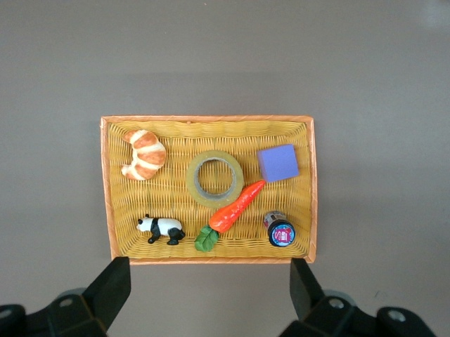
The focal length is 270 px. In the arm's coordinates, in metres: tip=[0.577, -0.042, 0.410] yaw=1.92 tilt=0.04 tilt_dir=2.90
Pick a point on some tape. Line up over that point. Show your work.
Tape: at (211, 200)
Spot straight below the gripper: (218, 191)
Gap right in the image ≈ -0.012 m
Gap up in the image ≈ -0.012 m
Image right, in the arm's axes = (cos(yaw), sin(yaw)) = (cos(1.92), sin(1.92)) = (-0.342, 0.940)
Image up, in the arm's axes = (-sin(yaw), cos(yaw)) = (-0.940, -0.342)
Move = gap right × image right + gap up × image up = -0.012 × (-0.342, 0.940) + (-0.012) × (-0.940, -0.342) = (0.015, -0.007) m
Target = tip + move = (0.577, -0.042) + (0.015, -0.007) = (0.592, -0.049) m
Distance to move = √(0.015² + (-0.007)²) = 0.017 m
Lined up before moving (within 0.02 m)? 0.017 < 0.02, so yes
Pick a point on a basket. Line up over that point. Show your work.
Basket: at (163, 196)
Spot straight below the gripper: (218, 191)
Gap right in the image ≈ -0.114 m
Gap up in the image ≈ -0.010 m
Image right, in the arm's axes = (cos(yaw), sin(yaw)) = (cos(1.92), sin(1.92)) = (-0.342, 0.940)
Image up, in the arm's axes = (-sin(yaw), cos(yaw)) = (-0.940, -0.342)
Move = gap right × image right + gap up × image up = -0.114 × (-0.342, 0.940) + (-0.010) × (-0.940, -0.342) = (0.048, -0.104) m
Target = tip + move = (0.577, -0.042) + (0.048, -0.104) = (0.625, -0.146) m
Distance to move = √(0.048² + (-0.104)²) = 0.115 m
Lined up before moving (within 0.02 m)? 0.115 ≥ 0.02, so no
